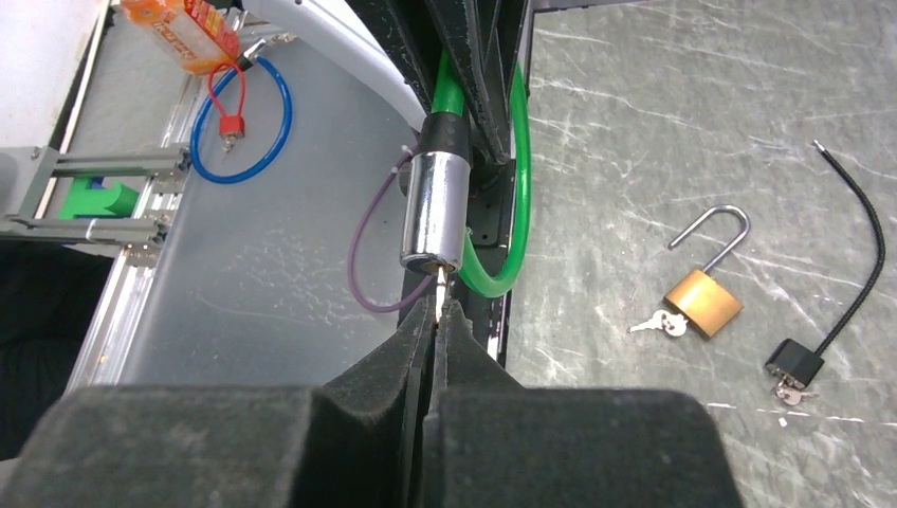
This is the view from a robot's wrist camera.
Suppose both were swapped for identical balls at the same spots. Which ball would appear larger, the brass padlock seen at (699, 298) or the cylinder seen at (440, 168)?
A. the cylinder
B. the brass padlock

A. the cylinder

Sorting the cylinder seen at (440, 168) and the brass padlock seen at (699, 298) by pixel row counted from the top, largest first, which ends up first in the list: the cylinder seen at (440, 168) or the brass padlock seen at (699, 298)?
A. the brass padlock
B. the cylinder

A. the brass padlock

Is the claim 'the thin key seen at (655, 323) is not on the right side of the photo' correct?
A. yes
B. no

B. no

With the photo rotated by two full turns, is the cylinder seen at (440, 168) to the left or right of the thin key seen at (655, 323)?
A. right
B. left

B. left

If a robot mixed up left and right and fetched what it thought was the right one of the cylinder seen at (440, 168) and the brass padlock seen at (699, 298) in this image, which would it bring, the cylinder seen at (440, 168) or the brass padlock seen at (699, 298)?
A. the brass padlock
B. the cylinder

B. the cylinder

With one ping from a sonar on the camera, would it pick up the echo off the cylinder seen at (440, 168) before the one off the brass padlock seen at (699, 298)?
A. no
B. yes

B. yes

